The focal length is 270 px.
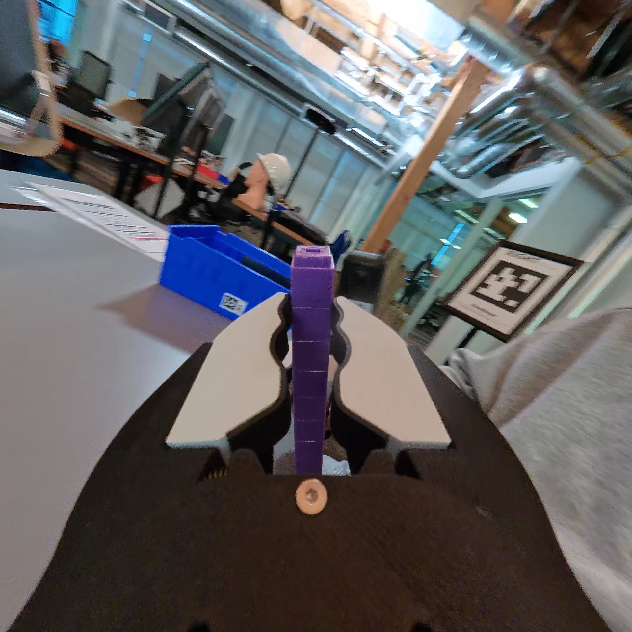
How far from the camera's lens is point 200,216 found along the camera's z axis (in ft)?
14.63

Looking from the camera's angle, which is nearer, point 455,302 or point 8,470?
point 8,470

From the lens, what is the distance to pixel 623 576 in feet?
0.59

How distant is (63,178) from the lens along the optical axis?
2.11 metres

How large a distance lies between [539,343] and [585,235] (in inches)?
132.70

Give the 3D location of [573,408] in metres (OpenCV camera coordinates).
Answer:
(0.248, 0.089, 0.255)

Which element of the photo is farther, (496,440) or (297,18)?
(297,18)

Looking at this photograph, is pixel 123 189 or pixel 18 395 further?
pixel 123 189

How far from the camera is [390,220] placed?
286.5 cm

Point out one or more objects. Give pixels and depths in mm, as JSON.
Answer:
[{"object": "blue bin", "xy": [205, 270], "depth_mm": 440}, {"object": "grey table", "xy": [68, 342], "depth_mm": 266}, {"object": "printed sheet", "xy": [95, 212], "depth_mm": 598}, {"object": "framed marker board", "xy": [506, 290], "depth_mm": 829}]

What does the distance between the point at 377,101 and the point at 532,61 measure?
237.0 cm

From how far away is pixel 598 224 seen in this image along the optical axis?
2.56 m

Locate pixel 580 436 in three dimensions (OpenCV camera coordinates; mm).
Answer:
(240, 110, 241)

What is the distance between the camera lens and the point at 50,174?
6.765 feet

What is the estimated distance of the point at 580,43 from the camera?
2309 millimetres

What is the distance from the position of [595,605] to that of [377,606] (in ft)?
0.90

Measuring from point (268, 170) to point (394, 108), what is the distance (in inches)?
133.49

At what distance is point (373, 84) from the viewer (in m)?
4.01
